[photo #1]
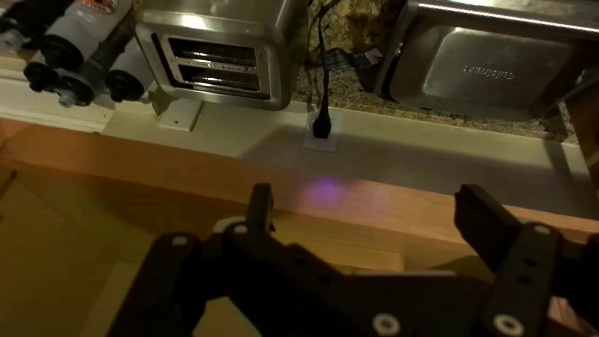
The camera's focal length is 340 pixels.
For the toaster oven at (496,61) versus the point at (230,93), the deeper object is the point at (230,93).
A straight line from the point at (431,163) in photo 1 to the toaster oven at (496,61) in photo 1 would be 21.5 cm long.
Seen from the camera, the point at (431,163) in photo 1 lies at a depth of 67.6 cm.
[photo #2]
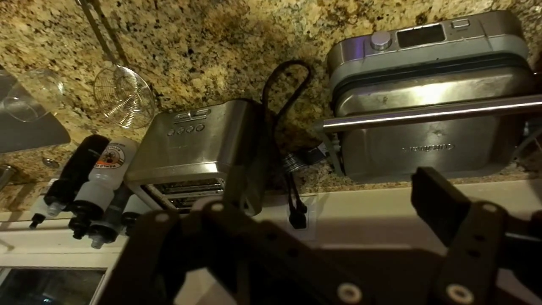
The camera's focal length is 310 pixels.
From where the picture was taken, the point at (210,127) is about 64.7 cm away.
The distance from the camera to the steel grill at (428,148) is 52.6 cm.
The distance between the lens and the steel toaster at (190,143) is 63.1 cm.
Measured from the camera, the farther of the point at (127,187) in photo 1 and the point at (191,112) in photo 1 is the point at (191,112) in photo 1.
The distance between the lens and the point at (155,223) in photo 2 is 10.3 cm.
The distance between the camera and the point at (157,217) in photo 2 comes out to 10.5 cm.
